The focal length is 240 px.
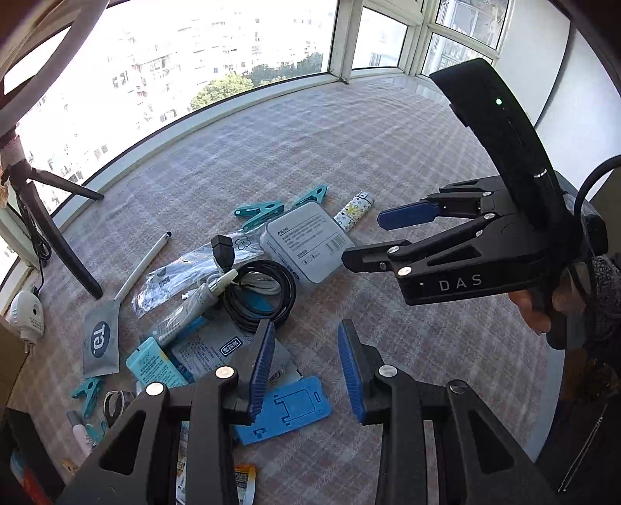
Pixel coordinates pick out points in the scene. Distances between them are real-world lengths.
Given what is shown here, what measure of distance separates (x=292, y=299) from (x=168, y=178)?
0.874 feet

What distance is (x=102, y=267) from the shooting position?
0.689 feet

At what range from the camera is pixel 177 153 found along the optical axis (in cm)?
32.7

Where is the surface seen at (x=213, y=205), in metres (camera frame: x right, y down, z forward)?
(-0.113, -0.071, 0.268)

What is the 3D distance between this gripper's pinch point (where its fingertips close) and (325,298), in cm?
8.9

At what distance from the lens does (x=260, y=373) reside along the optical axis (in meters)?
0.082

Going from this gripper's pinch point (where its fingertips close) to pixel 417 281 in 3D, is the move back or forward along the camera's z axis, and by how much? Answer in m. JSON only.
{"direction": "back", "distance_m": 0.027}

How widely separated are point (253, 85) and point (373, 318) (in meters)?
0.546

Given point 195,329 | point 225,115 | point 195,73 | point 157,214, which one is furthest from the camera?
point 225,115

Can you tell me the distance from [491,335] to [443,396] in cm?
22.1

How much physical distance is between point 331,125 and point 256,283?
355mm

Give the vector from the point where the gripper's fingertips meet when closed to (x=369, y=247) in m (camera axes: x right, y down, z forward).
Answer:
(0.041, -0.045, 0.021)

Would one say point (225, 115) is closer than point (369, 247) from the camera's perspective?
No

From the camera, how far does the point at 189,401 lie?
64 millimetres

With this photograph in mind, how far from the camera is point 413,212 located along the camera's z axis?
0.184 m

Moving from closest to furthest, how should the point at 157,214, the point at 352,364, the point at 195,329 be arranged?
the point at 352,364
the point at 195,329
the point at 157,214

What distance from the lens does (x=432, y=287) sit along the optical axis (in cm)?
10.1

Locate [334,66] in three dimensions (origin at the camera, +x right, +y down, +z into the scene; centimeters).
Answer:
(8.6, -61.9, 55.8)

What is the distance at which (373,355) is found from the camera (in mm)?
89

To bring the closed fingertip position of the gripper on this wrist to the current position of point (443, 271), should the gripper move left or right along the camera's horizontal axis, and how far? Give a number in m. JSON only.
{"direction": "right", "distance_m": 0.061}

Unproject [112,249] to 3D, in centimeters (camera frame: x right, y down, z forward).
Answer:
(-24.2, -1.7, 22.4)

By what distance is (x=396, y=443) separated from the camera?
0.045m

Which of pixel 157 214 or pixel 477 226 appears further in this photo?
pixel 157 214

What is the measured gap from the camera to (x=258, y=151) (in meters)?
0.334

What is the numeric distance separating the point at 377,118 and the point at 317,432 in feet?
1.856

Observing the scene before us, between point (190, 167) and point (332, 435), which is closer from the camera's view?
point (332, 435)

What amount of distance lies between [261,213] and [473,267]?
0.212m
